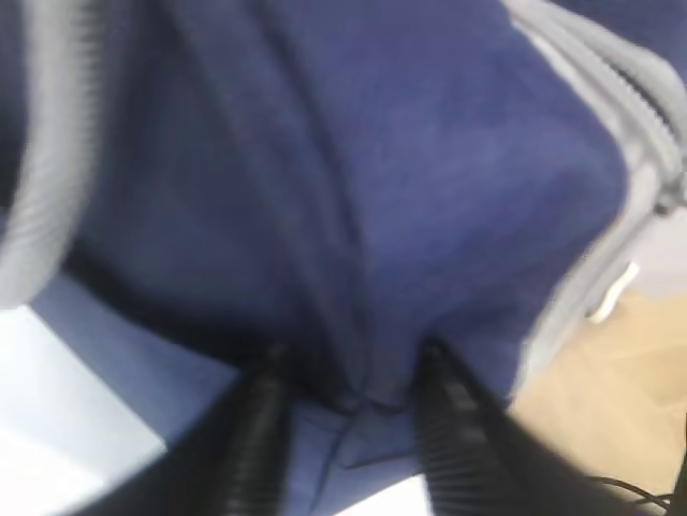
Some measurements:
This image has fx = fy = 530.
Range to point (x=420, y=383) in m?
The camera is 0.096 m from point (x=420, y=383).
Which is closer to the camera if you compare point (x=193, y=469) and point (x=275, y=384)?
Looks like point (x=193, y=469).
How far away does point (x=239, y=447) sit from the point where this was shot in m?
Around 0.075 m.
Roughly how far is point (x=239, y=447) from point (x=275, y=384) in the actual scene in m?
It's about 0.017 m.
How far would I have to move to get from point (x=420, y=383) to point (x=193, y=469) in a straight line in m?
0.043 m or so.
